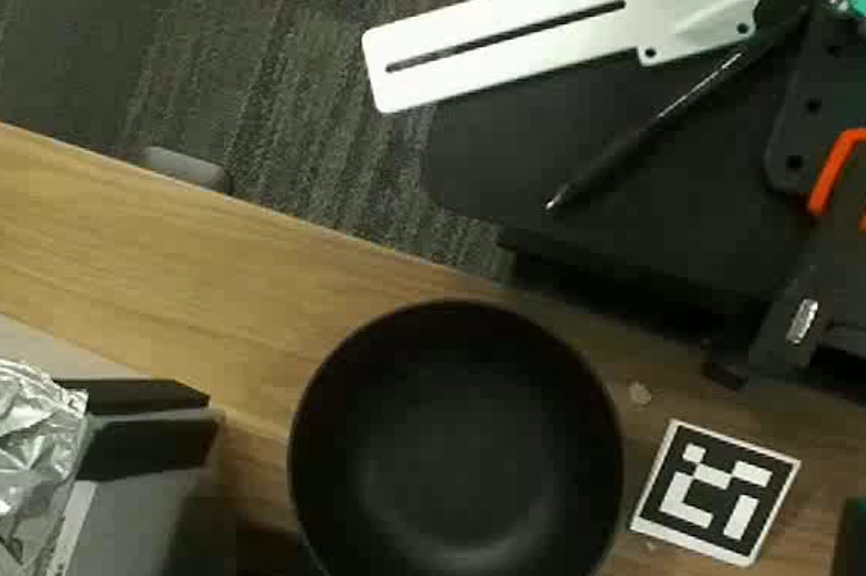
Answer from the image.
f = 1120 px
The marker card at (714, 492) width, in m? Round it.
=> Approximately 0.07 meters.
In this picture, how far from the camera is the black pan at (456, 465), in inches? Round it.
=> I'd estimate 24 inches.
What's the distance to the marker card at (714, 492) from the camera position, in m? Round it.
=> 0.58 meters, roughly.
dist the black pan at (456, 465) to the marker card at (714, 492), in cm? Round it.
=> Looks like 13 centimeters.
